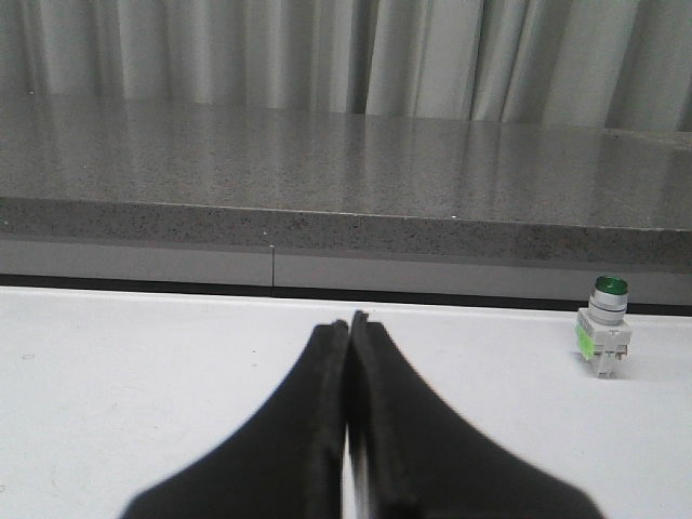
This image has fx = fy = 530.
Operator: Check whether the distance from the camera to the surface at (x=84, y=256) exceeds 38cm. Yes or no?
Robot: yes
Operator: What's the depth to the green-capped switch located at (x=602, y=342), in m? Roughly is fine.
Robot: around 0.43m
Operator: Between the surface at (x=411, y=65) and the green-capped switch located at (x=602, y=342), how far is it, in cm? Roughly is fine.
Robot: around 79cm
